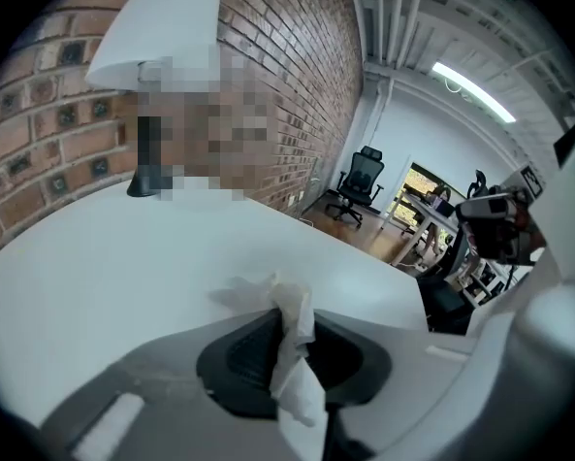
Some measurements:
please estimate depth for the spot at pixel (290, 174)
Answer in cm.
Looks like 103.9 cm.
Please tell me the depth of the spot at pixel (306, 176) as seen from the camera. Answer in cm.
Somewhere near 138.5 cm.
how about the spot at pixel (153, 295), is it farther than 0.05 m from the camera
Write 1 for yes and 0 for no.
1
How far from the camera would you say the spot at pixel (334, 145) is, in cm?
Roughly 183.9 cm from the viewpoint.
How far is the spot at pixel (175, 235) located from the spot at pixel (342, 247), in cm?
They're about 22.2 cm apart.
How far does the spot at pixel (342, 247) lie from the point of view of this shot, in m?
The camera is 0.209 m from the spot at pixel (342, 247).
